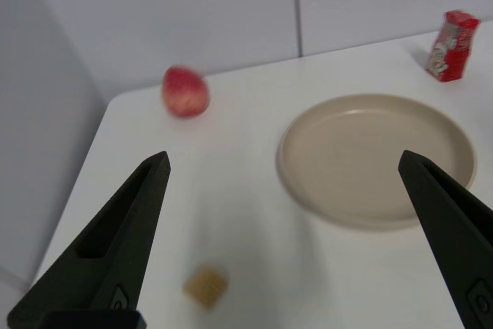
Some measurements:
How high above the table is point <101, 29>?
It's 11.2 cm up.
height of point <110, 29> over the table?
Its height is 10.8 cm.
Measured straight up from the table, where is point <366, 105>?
It's 1.7 cm up.
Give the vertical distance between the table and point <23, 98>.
Its height is 11.0 cm.
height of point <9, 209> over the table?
It's 5.5 cm up.
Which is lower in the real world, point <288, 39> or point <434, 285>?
Point <434, 285> is lower.
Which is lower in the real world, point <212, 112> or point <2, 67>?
Point <212, 112> is lower.
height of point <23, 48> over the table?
Its height is 14.7 cm.
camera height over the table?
It's 27.9 cm up.
